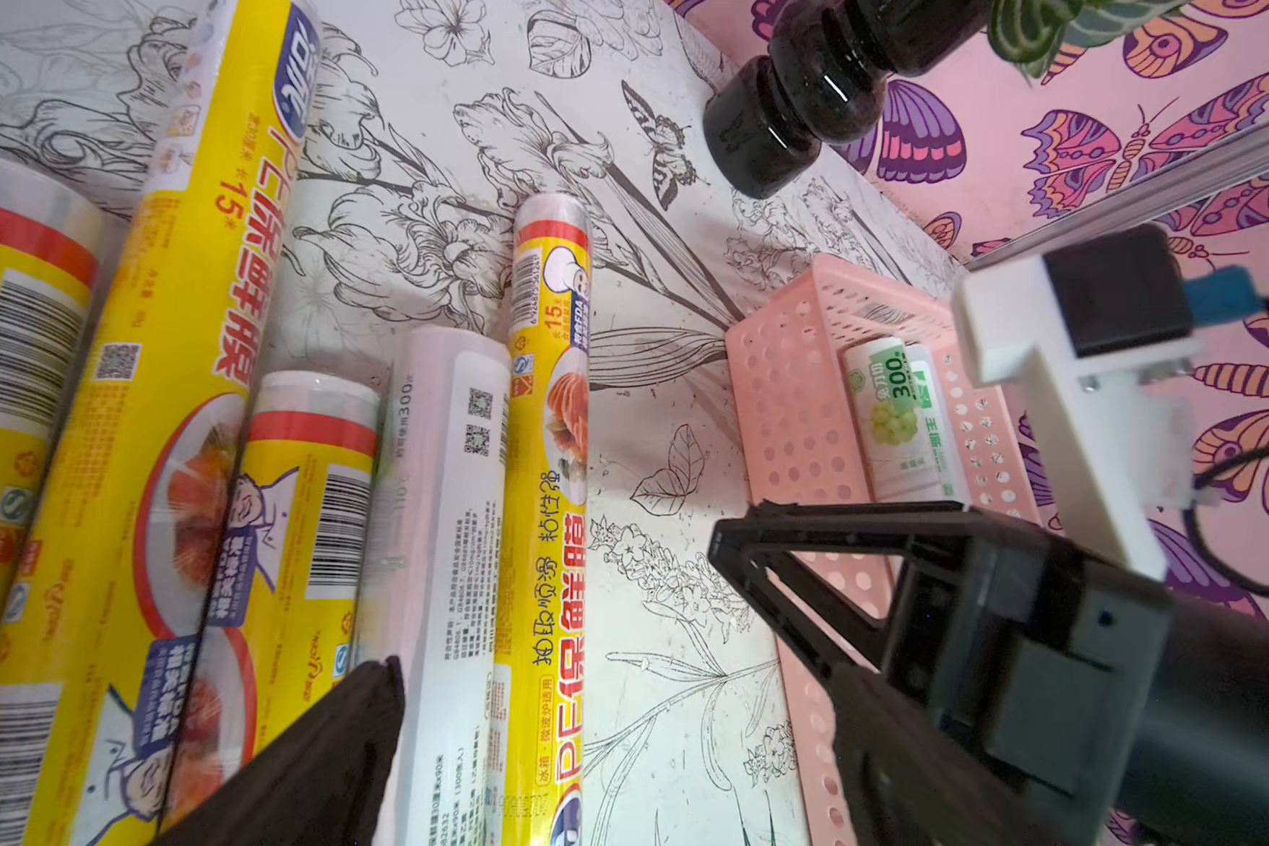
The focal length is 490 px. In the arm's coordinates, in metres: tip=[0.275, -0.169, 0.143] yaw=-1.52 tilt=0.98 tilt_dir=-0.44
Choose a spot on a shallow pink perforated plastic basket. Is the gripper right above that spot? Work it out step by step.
Shallow pink perforated plastic basket: at (846, 305)
Where the gripper would land: (466, 657)
Error right in the image ≈ 0.222 m
Error up in the image ≈ 0.189 m
Image right, in the arm's axes = (cos(yaw), sin(yaw)) = (cos(-1.52), sin(-1.52)) = (0.051, -0.999)
Image up, in the arm's axes = (-sin(yaw), cos(yaw)) = (0.999, 0.051)
Move = error right × image right + error up × image up = 0.222 × (0.051, -0.999) + 0.189 × (0.999, 0.051) = (0.200, -0.212) m
Goal = tip + move = (0.275, -0.169) + (0.200, -0.212) = (0.475, -0.381) m
Length of the move = √(0.200² + (-0.212)²) = 0.291 m
Lined up (within 0.02 m)? 0.291 ≥ 0.02, so no
